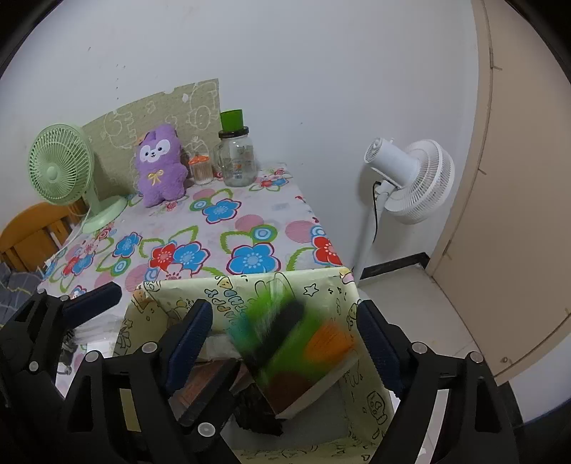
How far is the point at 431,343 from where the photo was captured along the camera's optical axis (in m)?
0.857

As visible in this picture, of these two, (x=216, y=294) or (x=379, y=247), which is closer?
(x=216, y=294)

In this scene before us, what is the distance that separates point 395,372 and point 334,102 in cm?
70.3

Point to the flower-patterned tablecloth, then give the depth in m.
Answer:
[221,242], 0.372 m

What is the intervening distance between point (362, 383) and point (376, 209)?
61.5 centimetres

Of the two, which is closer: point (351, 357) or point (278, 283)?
point (351, 357)

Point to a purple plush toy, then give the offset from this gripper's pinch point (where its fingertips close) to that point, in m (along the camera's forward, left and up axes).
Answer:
(160, 164), offset (0.336, 0.312, 0.238)

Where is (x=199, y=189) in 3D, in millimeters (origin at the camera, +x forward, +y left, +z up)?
(542, 223, 146)

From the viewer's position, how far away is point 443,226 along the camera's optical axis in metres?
1.019

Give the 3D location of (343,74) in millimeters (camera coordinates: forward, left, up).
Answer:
(499, -179, 515)

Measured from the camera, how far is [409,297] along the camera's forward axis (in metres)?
1.086

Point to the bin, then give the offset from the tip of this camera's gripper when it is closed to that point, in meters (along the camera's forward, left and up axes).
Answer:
(249, 285), offset (0.053, 0.030, 0.002)

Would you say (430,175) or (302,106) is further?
(302,106)

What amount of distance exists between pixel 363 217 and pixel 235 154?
607 mm

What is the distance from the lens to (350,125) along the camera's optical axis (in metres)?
0.617

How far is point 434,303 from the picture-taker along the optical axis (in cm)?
102.7

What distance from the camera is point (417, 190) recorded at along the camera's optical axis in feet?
1.731

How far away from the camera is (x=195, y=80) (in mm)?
440

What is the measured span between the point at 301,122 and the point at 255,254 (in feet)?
1.522

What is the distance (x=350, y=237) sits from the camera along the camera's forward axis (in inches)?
36.79
